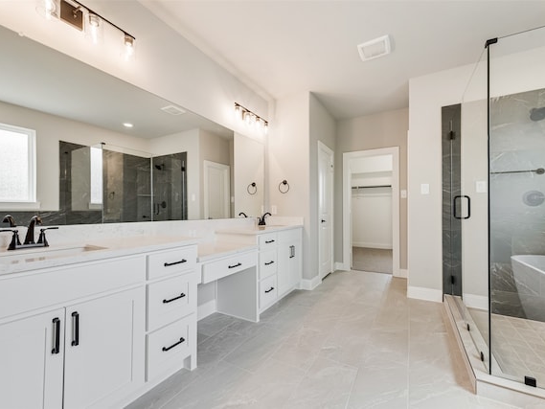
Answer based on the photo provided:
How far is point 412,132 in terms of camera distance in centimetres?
296

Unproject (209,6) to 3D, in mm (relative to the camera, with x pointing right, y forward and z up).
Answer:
(-502, 1892, 1575)

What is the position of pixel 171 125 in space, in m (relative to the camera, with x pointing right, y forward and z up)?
(-0.90, 2.13, 0.70)

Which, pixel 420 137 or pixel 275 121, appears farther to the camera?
pixel 275 121

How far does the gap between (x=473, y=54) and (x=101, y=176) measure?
3.68m

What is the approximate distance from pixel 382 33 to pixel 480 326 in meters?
2.63

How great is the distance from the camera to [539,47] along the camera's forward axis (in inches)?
86.6

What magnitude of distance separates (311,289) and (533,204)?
8.26ft

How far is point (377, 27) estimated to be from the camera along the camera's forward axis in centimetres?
212

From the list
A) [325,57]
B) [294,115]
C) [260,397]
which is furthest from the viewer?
[294,115]

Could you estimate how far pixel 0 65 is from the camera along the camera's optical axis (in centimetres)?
125

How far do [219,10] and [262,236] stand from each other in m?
2.00

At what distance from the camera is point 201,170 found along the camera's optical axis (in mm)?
2437

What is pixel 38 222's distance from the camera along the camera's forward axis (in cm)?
131

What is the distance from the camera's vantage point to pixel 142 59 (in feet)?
6.16

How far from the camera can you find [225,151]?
9.01 ft

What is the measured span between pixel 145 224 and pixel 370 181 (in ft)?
18.9

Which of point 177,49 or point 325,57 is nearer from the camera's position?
point 177,49

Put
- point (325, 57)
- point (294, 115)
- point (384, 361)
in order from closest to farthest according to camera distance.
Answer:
1. point (384, 361)
2. point (325, 57)
3. point (294, 115)

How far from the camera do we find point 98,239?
1608mm

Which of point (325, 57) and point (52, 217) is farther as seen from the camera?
point (325, 57)

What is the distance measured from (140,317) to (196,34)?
238 cm

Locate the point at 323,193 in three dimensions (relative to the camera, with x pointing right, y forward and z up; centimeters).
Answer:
(80, 375, 18)
